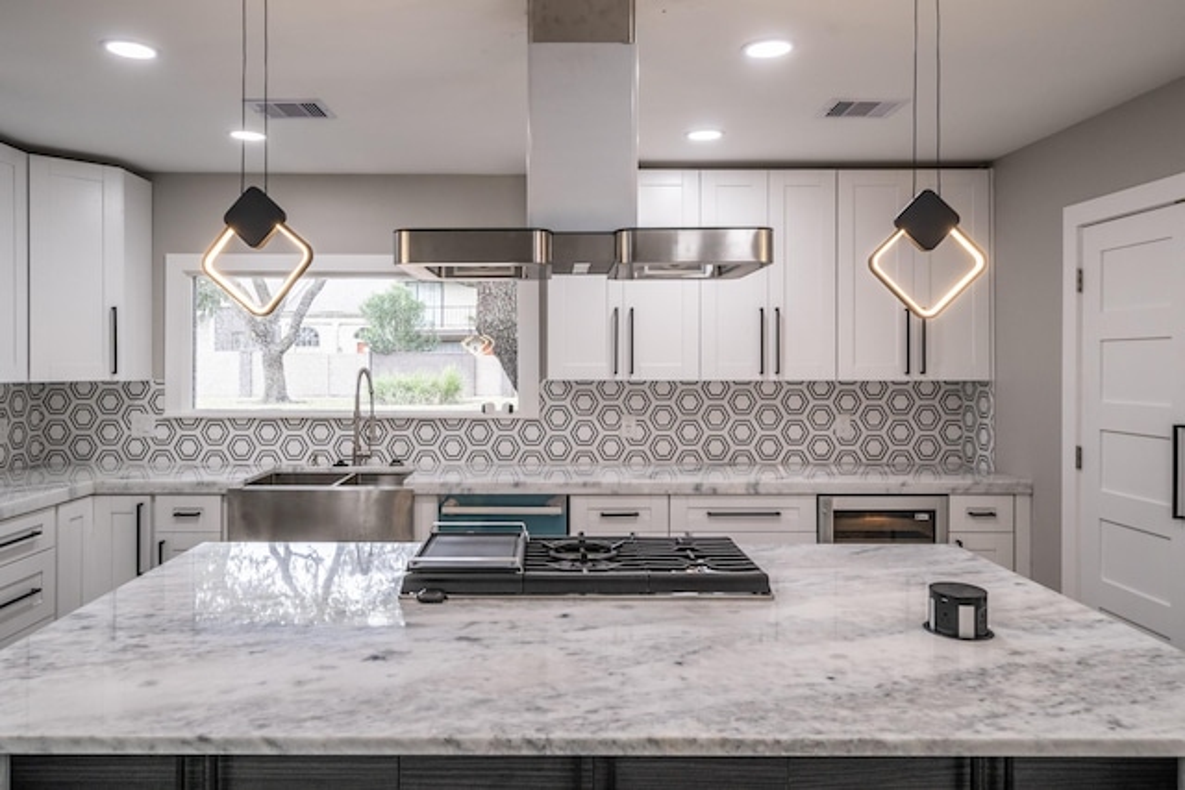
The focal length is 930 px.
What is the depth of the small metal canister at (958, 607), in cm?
181.0
